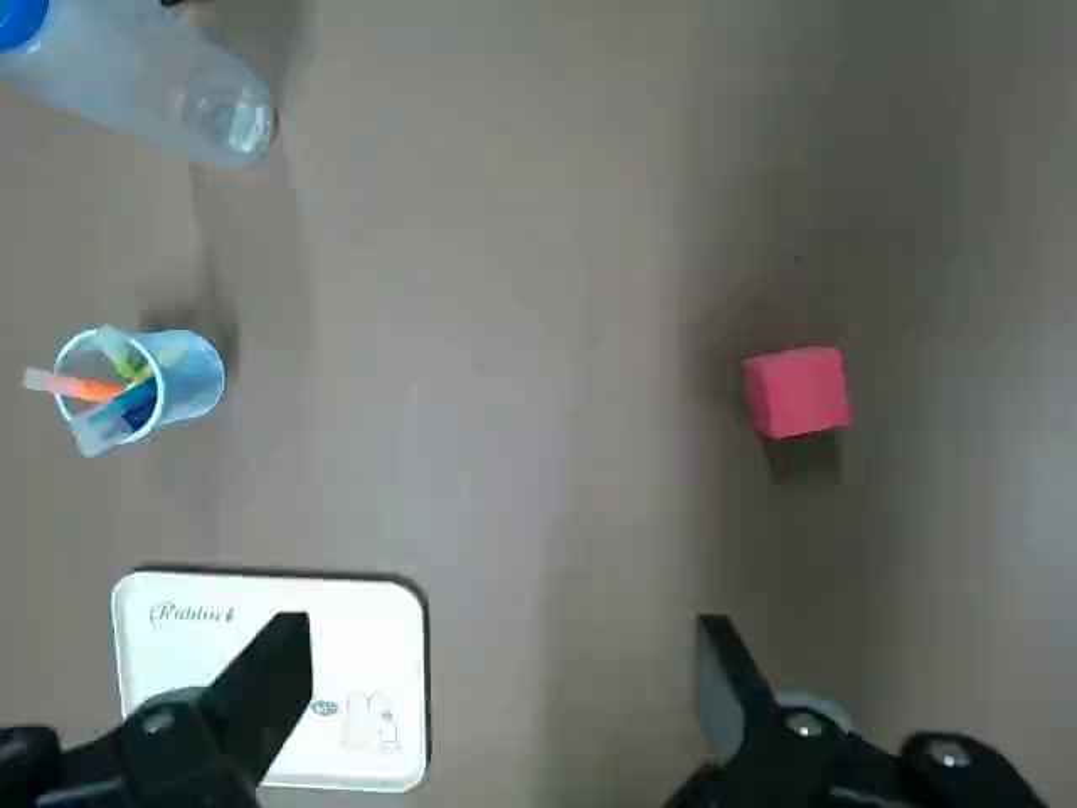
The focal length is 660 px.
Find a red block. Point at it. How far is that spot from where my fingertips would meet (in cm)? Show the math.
Where the fingertips would meet: at (506, 625), depth ≈ 15.6 cm
Red block: at (798, 396), depth ≈ 51.4 cm
Forward = object depth - fingertip depth = 51.4 - 15.6 = 35.8 cm
Right of the fingertips ≈ 21.1 cm
Down from the fingertips ≈ -6.4 cm
Distance = √(forward² + right² + down²) = √(35.8² + 21.1² + (-6.4)²) = 42.0 cm
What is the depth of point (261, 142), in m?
0.553
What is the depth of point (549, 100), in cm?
54.9
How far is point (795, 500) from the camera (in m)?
0.587
